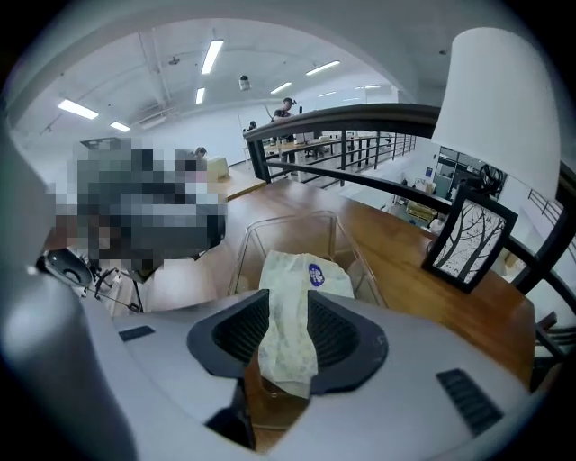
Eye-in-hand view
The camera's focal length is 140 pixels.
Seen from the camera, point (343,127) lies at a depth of 0.35 m.
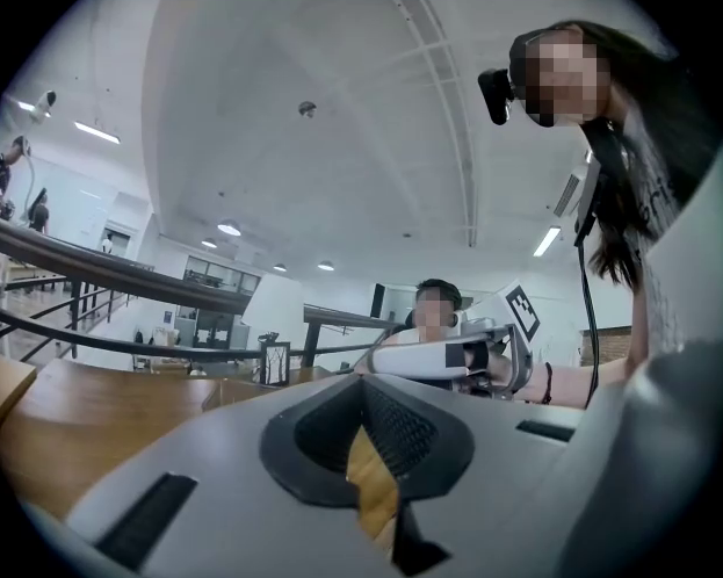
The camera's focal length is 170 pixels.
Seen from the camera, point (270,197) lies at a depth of 3.30 m.
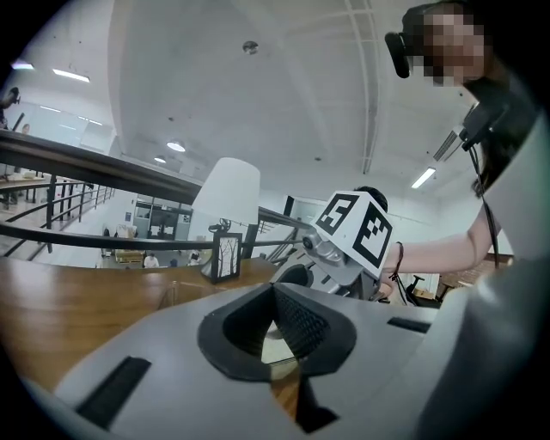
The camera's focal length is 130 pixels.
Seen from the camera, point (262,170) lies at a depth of 4.98 m.
